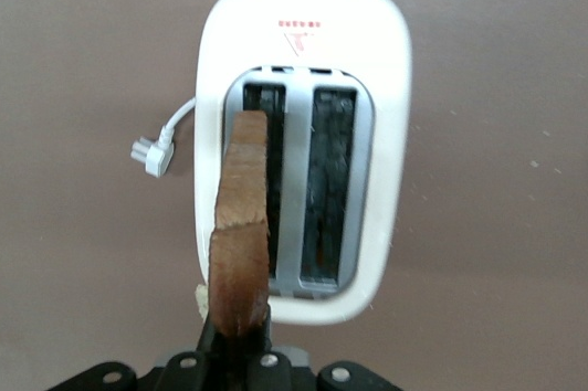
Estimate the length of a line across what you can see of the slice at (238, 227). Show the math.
Physical size ≈ 1.8 cm
Edge pixels: (215, 227), (268, 228)
Size in pixels = √((268 - 215)² + (228 - 227)²) = 53 px
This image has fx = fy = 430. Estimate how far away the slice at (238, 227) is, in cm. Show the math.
Depth = focal length × physical size / size in pixels = 430 × 1.8 / 53 = 14.6 cm
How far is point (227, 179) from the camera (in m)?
0.159
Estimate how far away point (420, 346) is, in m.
0.463
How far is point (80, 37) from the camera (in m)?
0.414
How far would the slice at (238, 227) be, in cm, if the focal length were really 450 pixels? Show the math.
Depth = focal length × physical size / size in pixels = 450 × 1.8 / 53 = 15.3 cm
